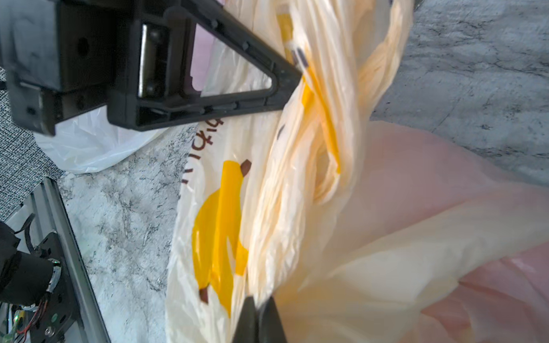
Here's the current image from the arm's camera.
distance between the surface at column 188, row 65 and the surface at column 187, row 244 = 8cm
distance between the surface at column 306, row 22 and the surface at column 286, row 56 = 2cm
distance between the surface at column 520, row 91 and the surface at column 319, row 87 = 31cm
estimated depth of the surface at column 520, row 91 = 29cm
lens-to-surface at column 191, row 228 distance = 12cm
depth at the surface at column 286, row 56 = 12cm
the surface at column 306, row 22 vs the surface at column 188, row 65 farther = the surface at column 188, row 65
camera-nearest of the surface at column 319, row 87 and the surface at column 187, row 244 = the surface at column 319, row 87
